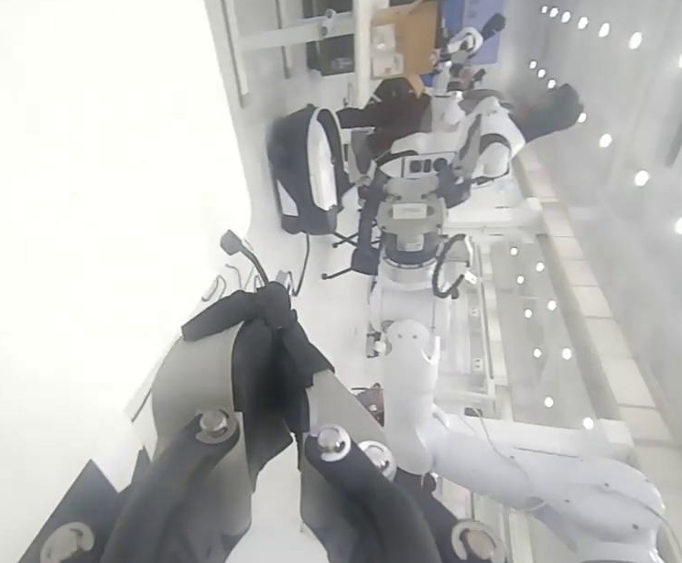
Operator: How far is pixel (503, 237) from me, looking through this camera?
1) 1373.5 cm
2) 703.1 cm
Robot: 2) 703.1 cm
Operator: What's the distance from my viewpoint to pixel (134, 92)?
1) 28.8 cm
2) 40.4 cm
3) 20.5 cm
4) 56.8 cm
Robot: 2) 40.4 cm
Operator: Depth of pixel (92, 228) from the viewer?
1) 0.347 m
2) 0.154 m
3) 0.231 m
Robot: 1) 0.347 m
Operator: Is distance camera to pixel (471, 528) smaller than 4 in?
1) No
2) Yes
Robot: 2) Yes
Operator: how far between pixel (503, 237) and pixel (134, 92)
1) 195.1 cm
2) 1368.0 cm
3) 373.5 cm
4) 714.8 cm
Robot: 4) 714.8 cm
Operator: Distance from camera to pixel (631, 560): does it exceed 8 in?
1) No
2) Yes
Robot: 2) Yes
